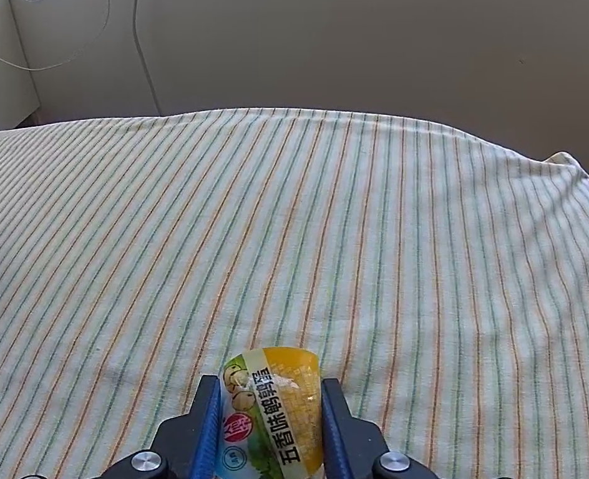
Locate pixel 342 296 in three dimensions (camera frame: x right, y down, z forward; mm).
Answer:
(20, 24, 158)

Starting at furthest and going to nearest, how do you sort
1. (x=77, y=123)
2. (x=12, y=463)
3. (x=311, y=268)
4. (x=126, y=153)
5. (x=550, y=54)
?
(x=550, y=54), (x=77, y=123), (x=126, y=153), (x=311, y=268), (x=12, y=463)

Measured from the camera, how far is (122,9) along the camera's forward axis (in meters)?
0.513

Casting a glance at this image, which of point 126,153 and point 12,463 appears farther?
point 126,153

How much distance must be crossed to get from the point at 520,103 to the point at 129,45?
66.0 centimetres

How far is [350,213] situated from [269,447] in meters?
0.129

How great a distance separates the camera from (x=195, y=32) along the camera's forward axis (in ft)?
1.761

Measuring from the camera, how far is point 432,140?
9.68 inches

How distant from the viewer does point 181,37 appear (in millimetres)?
544

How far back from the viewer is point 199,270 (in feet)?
0.553

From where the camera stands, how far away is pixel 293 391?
0.325ft

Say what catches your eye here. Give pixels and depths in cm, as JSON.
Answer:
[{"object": "yellow-and-green snack pouch", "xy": [272, 416], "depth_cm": 9.5}]

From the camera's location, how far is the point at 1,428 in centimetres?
10.7

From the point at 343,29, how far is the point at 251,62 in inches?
6.07

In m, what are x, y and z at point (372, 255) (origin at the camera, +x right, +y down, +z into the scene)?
(0.036, 0.007, 0.176)

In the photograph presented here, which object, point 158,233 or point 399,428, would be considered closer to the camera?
point 399,428

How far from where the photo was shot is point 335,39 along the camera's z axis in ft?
1.725

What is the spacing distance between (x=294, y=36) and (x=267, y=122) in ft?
1.156
